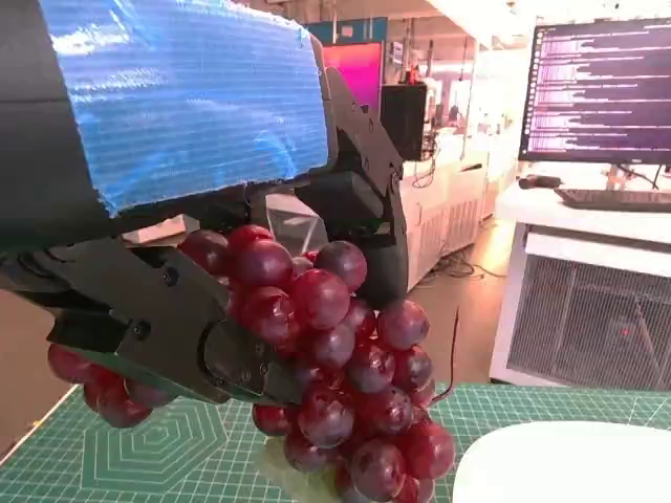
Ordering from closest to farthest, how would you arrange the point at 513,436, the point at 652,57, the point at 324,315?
the point at 324,315, the point at 513,436, the point at 652,57

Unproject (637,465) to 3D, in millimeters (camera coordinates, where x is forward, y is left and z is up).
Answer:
(270, -202, -141)

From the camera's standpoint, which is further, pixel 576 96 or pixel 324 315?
pixel 576 96

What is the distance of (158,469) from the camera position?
1.028ft

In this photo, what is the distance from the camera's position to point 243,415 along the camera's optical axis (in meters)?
0.374

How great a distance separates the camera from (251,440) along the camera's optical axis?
345 mm

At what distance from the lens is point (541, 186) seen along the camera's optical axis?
1.321 meters

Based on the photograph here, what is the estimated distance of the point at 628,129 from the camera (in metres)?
1.046

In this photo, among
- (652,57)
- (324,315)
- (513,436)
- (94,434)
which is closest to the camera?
(324,315)

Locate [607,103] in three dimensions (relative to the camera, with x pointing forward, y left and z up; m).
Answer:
(1.046, -0.703, 0.388)

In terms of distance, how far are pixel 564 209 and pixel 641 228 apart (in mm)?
179

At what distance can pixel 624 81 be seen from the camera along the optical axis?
101.2 cm

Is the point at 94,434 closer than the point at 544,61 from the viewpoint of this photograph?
Yes

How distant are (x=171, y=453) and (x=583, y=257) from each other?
1.134 m

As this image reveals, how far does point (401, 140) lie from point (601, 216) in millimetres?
1147

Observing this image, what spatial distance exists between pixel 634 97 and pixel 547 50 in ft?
0.799

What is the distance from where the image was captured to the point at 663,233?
1.002 metres

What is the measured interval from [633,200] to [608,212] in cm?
8.9

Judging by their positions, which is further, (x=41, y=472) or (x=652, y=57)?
(x=652, y=57)

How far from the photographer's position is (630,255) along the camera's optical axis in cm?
105.4

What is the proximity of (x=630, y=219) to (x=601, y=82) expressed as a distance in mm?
358

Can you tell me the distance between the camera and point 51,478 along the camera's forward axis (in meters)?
0.303

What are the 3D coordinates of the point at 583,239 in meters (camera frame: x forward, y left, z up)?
(1.119, -0.683, 0.040)
